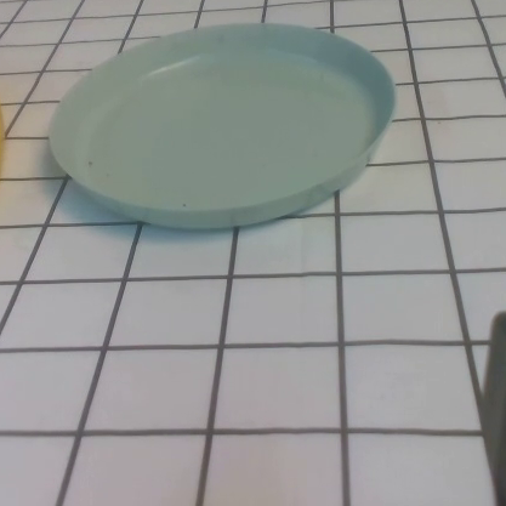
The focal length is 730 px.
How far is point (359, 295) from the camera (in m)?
0.31
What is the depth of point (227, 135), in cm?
41.1
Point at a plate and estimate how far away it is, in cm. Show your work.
Position in the image: (221, 125)
Endpoints: (51, 146), (394, 106)
Span in pixels = √((394 - 51)² + (146 - 106)²) = 345 px
Actual span ≈ 18.4 cm
Depth = focal length × actual span / span in pixels = 730 × 18.4 / 345 = 38.9 cm
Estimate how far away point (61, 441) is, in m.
0.27
